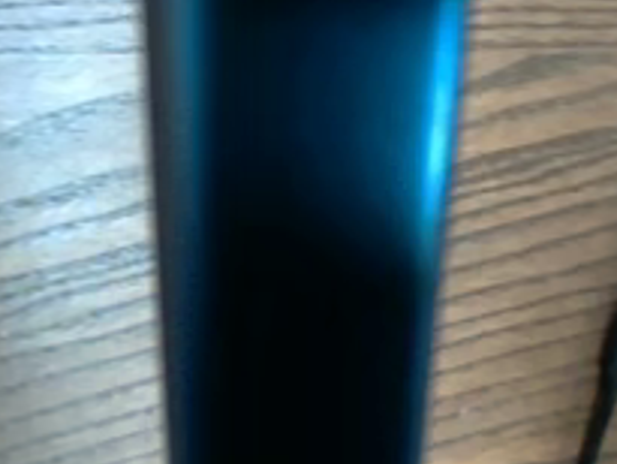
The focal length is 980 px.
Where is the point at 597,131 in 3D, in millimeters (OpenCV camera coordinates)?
(91, -31, 315)

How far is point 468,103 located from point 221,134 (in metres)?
0.26

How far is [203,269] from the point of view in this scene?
4.4cm

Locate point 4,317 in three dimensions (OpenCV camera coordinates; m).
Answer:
(-0.075, 0.021, 0.239)

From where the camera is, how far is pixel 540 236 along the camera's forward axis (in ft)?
1.01

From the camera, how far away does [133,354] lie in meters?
0.25

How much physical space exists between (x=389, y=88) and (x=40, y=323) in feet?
0.71

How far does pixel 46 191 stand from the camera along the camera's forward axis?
0.24 metres

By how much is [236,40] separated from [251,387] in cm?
1.6

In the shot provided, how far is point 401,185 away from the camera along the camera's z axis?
43 millimetres

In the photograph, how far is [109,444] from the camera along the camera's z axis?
0.25m

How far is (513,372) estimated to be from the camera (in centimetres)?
30.7

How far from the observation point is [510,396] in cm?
30.7

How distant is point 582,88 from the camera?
311mm

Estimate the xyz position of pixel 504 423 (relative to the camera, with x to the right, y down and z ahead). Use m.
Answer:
(0.062, 0.061, 0.306)

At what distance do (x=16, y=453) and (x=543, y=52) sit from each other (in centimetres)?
19.1

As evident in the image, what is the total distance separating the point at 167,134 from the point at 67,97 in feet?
0.69
